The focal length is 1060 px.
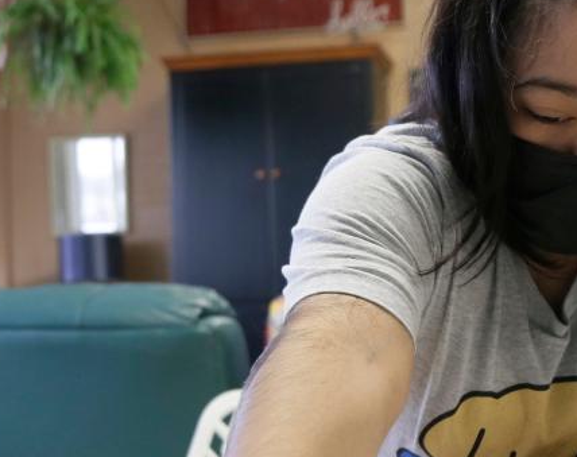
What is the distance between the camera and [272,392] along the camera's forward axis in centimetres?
70

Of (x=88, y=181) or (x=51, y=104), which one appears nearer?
(x=51, y=104)

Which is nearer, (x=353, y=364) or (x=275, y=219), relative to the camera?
(x=353, y=364)

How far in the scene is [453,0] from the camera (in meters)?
0.98

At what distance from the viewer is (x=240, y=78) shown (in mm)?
5168

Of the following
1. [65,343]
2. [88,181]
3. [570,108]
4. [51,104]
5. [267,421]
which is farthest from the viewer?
[88,181]

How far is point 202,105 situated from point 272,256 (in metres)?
0.80

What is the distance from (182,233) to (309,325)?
177 inches

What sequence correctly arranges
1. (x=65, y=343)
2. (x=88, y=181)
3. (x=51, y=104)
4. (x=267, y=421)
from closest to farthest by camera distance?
(x=267, y=421) → (x=65, y=343) → (x=51, y=104) → (x=88, y=181)

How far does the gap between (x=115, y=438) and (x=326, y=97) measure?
3077 millimetres

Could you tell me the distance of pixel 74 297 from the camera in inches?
89.2

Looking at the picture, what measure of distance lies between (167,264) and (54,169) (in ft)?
2.75

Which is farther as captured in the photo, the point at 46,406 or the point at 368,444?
the point at 46,406

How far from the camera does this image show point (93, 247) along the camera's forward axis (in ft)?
18.1

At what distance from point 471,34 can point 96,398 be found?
1.49 meters

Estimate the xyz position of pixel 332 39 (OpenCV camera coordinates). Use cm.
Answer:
(23, -97, 558)

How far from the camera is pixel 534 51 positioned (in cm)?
87

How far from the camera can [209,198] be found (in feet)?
17.1

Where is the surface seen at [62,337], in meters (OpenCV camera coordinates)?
(-0.46, 0.23, 2.23)

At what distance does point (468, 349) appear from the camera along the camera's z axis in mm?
999

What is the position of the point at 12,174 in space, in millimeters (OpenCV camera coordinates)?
(-1512, -288, 6056)

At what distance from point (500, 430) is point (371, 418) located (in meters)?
0.34

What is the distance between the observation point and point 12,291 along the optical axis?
234 centimetres
